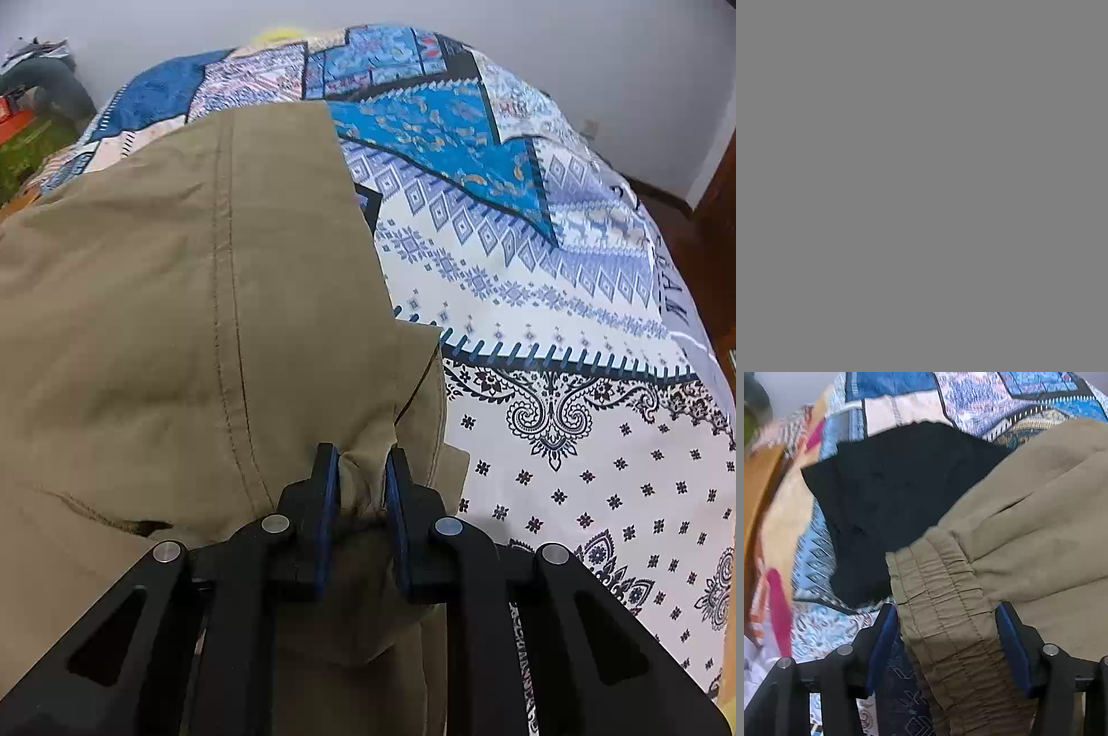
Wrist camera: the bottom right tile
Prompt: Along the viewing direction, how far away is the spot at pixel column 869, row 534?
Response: ~22.8 centimeters

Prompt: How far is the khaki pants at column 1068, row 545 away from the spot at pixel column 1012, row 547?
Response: ~3.6 centimeters

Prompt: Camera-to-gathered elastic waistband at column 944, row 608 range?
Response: ~11.6 centimeters

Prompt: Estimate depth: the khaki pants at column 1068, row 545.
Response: ~10.9 centimeters

